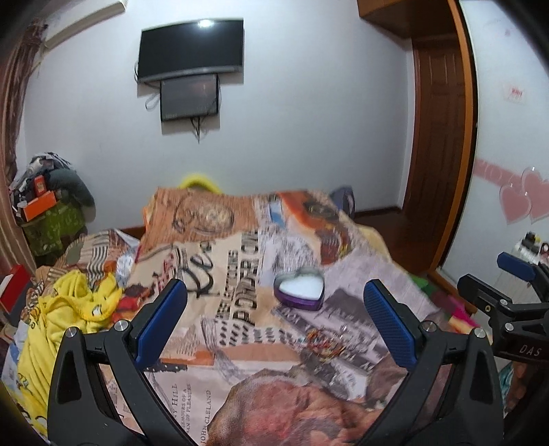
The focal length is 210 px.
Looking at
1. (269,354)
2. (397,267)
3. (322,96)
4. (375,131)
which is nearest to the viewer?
(269,354)

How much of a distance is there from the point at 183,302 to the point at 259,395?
0.183 metres

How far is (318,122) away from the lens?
4.968 ft

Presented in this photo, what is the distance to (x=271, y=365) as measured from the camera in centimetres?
22.3

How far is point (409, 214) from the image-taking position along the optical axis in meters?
1.988

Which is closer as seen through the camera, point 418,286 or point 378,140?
point 418,286

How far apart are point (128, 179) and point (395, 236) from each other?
2289mm

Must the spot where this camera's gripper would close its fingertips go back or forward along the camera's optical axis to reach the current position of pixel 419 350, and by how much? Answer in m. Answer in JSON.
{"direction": "back", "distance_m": 0.078}

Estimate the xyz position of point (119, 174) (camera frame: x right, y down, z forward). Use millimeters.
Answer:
(-1156, -343, 1222)

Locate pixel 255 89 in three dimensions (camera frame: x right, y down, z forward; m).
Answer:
(-0.140, -0.932, 1.280)

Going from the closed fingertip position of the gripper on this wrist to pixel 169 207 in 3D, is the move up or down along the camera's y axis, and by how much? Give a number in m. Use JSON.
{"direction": "up", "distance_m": 0.084}

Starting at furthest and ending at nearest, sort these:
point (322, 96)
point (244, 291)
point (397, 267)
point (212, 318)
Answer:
point (322, 96), point (397, 267), point (244, 291), point (212, 318)

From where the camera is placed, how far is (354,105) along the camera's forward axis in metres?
1.527

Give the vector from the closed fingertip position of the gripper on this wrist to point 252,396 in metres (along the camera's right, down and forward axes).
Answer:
(-0.026, 0.170, 0.051)

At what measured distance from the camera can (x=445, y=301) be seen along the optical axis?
324 mm

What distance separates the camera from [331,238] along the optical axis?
58.4 centimetres

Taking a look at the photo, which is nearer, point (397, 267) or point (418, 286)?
point (418, 286)

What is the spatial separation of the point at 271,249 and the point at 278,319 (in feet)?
0.603

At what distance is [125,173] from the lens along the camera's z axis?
1.237 meters

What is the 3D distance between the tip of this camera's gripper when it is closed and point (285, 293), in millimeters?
261

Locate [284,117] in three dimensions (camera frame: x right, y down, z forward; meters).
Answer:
(0.067, -0.764, 1.429)

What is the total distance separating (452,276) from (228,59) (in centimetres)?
205.8

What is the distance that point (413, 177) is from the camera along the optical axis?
1.847m

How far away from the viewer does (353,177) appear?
1832 millimetres

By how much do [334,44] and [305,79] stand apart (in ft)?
1.550

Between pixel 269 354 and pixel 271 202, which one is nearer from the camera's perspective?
pixel 269 354

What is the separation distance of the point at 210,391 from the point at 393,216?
2370mm
